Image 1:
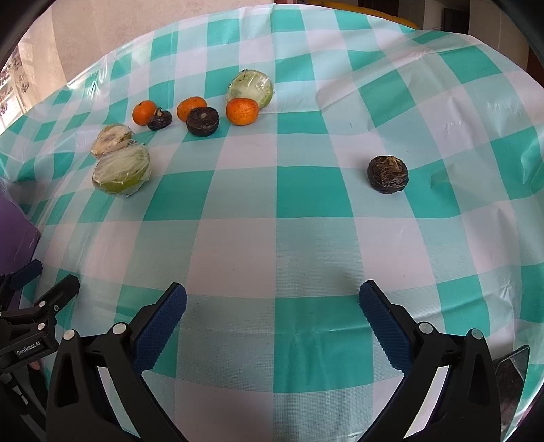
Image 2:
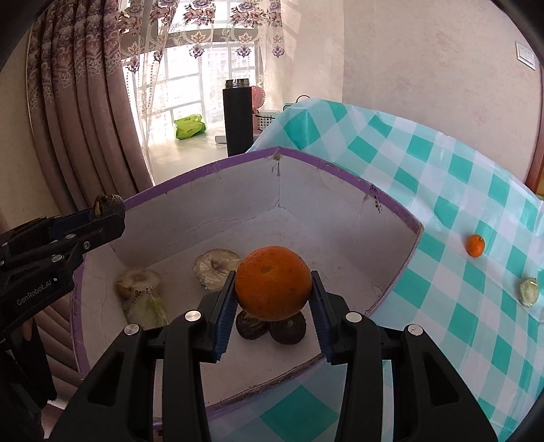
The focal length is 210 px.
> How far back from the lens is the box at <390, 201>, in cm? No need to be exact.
20
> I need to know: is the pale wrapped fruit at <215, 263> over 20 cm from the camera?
Yes.
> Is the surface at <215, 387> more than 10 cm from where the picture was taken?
Yes.
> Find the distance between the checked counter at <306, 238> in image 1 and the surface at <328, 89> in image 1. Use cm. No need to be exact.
22
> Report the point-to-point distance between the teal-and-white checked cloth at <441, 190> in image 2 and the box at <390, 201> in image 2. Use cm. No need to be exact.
28
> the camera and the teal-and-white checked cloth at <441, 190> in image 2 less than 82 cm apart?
Yes.
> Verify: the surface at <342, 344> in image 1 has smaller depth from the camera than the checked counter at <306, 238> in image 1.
Yes.
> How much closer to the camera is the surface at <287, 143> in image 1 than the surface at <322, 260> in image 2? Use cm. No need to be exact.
9
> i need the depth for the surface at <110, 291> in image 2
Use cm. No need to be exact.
19
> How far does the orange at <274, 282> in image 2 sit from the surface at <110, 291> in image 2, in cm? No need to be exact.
23
